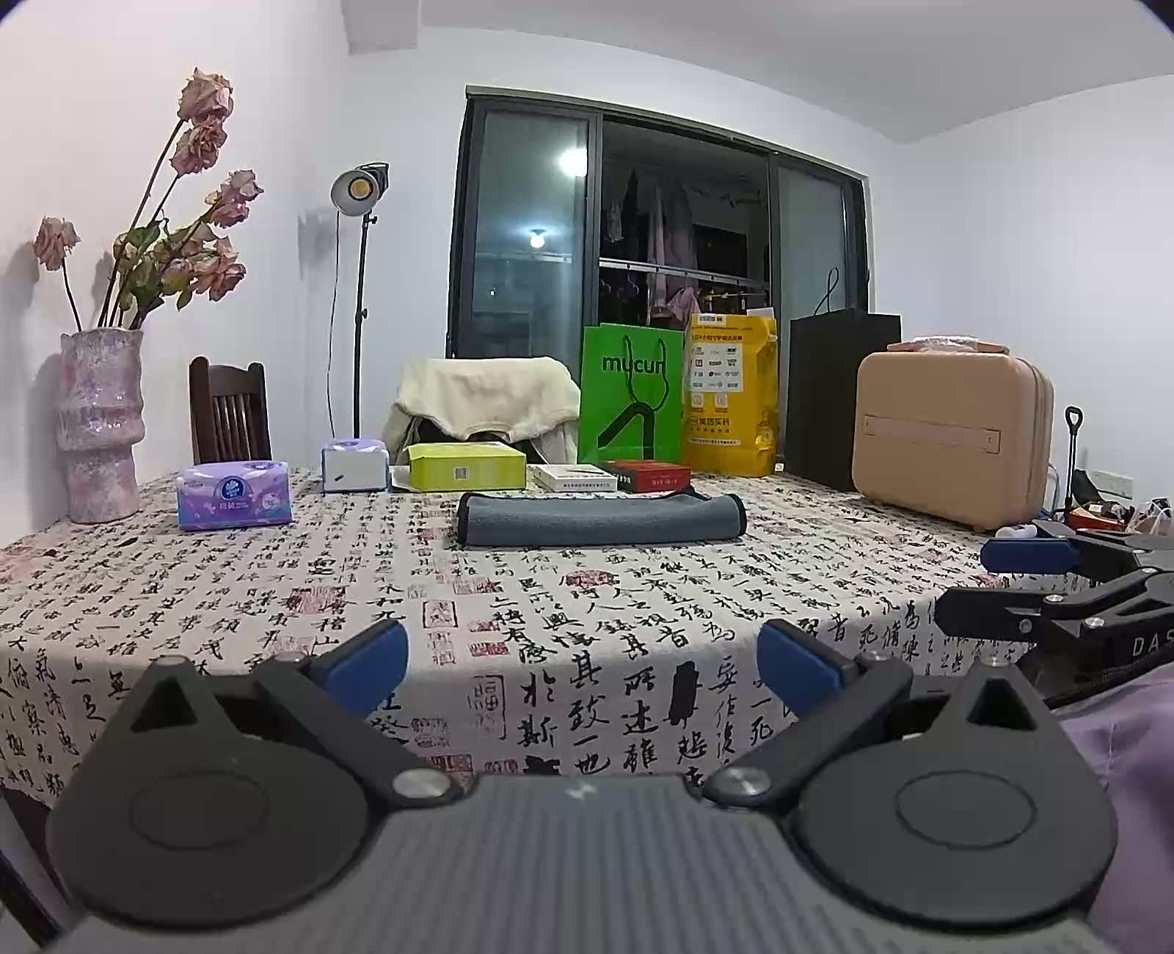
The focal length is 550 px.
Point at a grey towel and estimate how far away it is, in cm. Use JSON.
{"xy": [679, 518], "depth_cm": 54.8}
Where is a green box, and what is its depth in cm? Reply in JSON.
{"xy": [475, 465], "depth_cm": 79.1}
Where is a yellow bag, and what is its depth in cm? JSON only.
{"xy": [731, 352], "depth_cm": 99.1}
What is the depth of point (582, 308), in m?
2.482
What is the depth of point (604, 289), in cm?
316.9
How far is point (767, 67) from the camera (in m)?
2.326
